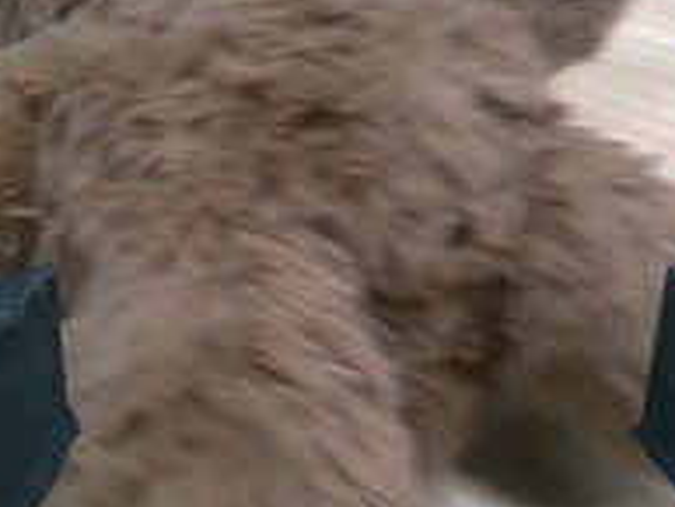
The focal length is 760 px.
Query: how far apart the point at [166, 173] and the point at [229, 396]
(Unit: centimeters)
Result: 5.7 centimeters.
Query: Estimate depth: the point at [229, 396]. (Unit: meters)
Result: 0.118 meters.
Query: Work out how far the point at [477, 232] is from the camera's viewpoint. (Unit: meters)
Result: 0.168 meters.
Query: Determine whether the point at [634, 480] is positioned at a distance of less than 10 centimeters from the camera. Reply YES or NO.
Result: NO.
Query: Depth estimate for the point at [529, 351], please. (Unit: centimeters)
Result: 17.6 centimeters.
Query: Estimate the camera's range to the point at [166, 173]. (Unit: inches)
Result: 6.1 inches.
